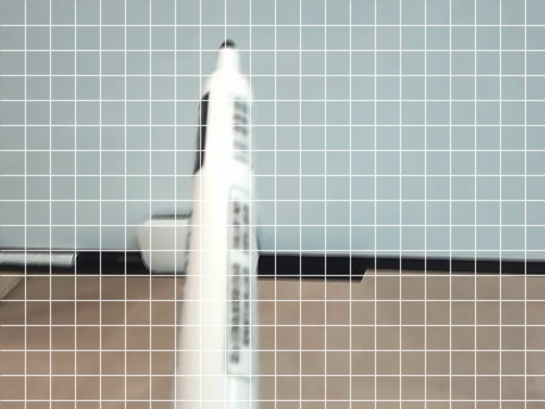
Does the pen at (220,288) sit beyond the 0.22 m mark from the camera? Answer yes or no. No.
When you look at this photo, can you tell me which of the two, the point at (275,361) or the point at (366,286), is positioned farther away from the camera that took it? The point at (366,286).
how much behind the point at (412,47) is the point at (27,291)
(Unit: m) Around 1.55 m.
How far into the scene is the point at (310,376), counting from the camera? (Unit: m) Around 1.44 m.
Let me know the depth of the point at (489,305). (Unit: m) Around 1.60 m.
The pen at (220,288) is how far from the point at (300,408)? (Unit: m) Around 1.33 m.
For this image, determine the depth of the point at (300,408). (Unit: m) Around 1.35 m.
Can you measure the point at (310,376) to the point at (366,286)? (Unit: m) Around 0.41 m.
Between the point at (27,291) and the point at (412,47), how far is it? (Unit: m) Around 1.88 m.
